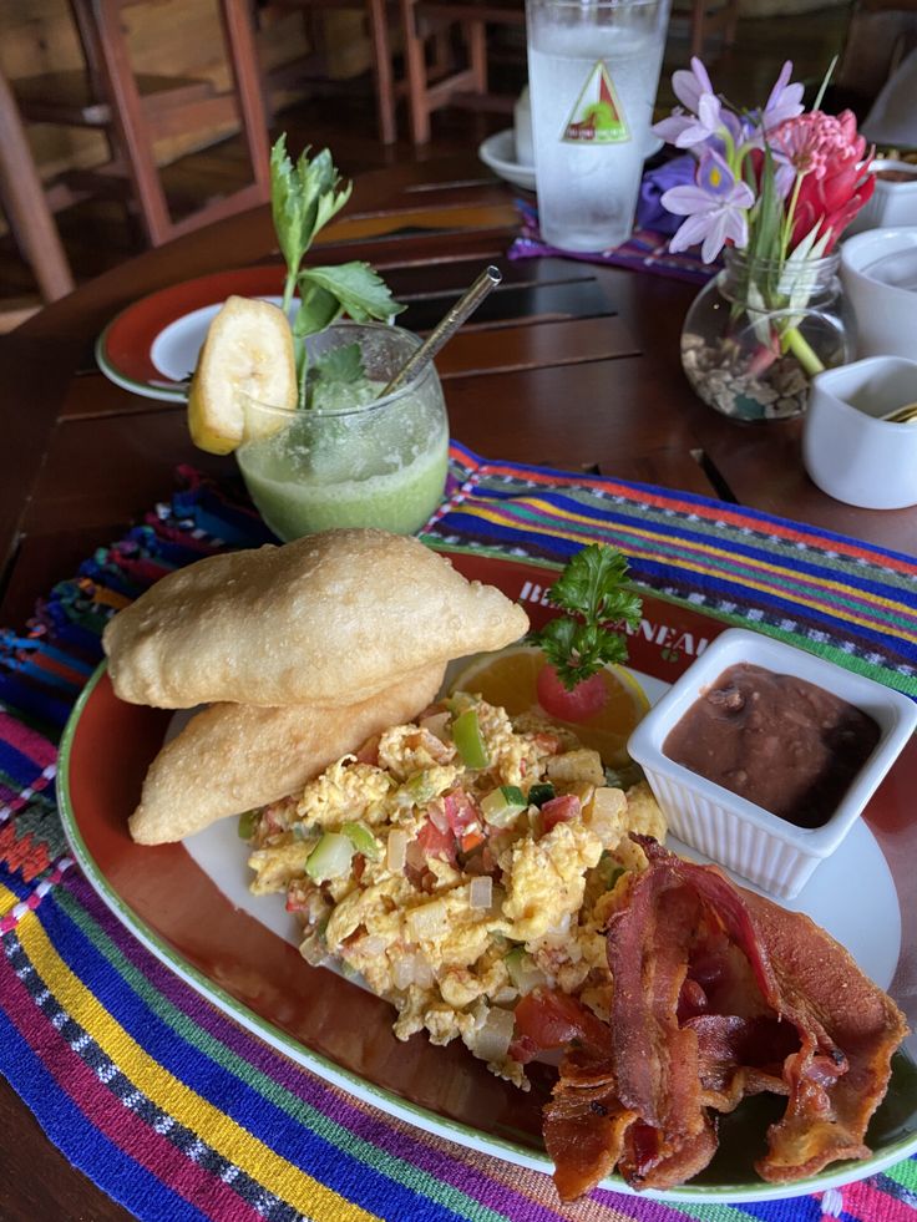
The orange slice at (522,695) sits 43.4cm from the camera.
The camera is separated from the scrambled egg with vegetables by 38.6cm.
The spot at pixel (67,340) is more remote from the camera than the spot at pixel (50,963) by 23.6cm.
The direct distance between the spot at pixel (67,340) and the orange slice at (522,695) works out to 31.8cm.
